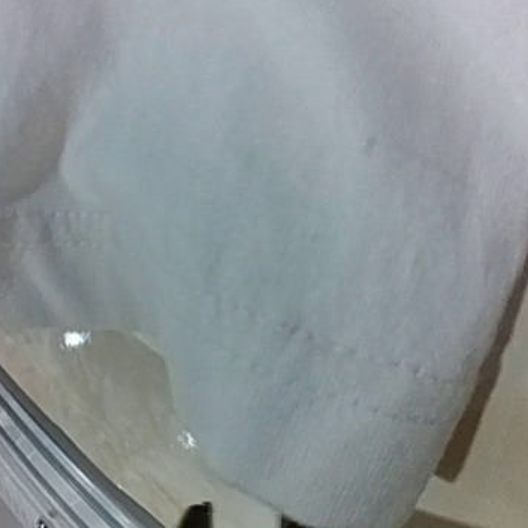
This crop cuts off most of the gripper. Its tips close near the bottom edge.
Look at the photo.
Operator: If I want the fingers aimed exactly at the white cloth at pixel column 247, row 136, how do I shift them without going forward?
Robot: 0 inches to the right and 3 inches up
